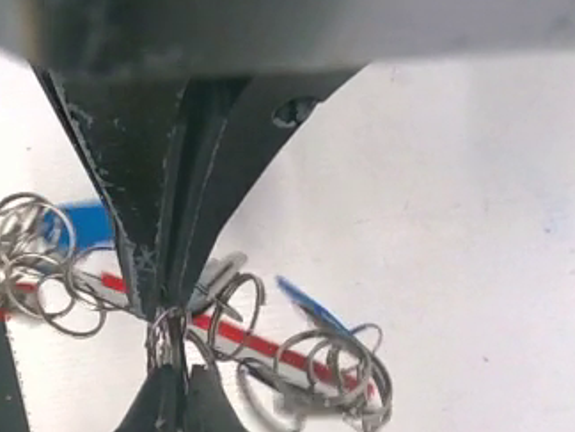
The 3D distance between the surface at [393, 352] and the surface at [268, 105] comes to 11.5 inches.
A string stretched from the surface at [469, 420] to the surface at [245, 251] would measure 6.3 inches.
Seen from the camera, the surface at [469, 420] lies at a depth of 15.7 inches.
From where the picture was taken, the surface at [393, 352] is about 15.4 inches away.
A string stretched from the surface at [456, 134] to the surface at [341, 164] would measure 2.5 inches.
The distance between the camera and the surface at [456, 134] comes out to 15.3 inches.
